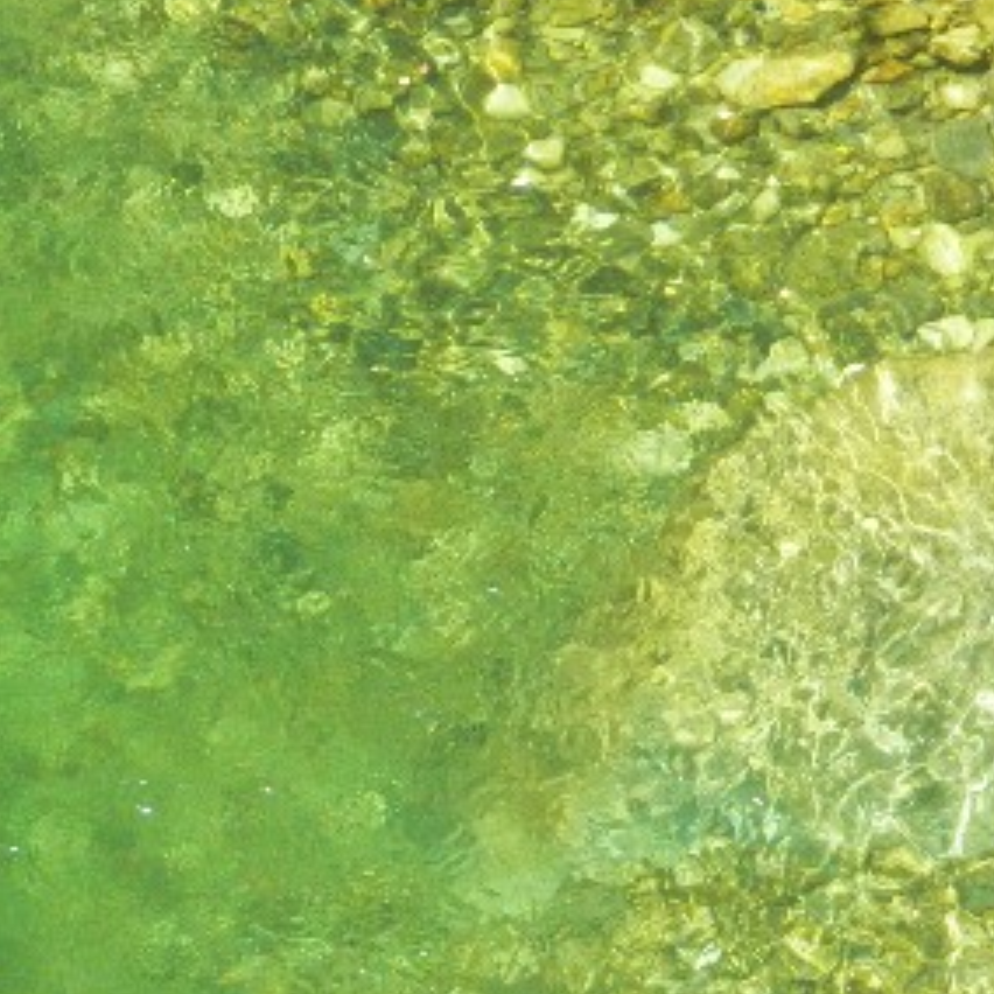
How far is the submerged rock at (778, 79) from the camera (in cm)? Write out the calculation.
Opposite edges: (717, 88), (856, 72)
True span ≈ 35.5 cm
Apparent span = √((856 − 717)² + (88 − 72)²) = 140 px
Focal length ≈ 2390 px
Distance from the camera = focal length × true span ÷ apparent span = 2390 × 35.5 ÷ 140 = 606.0 cm
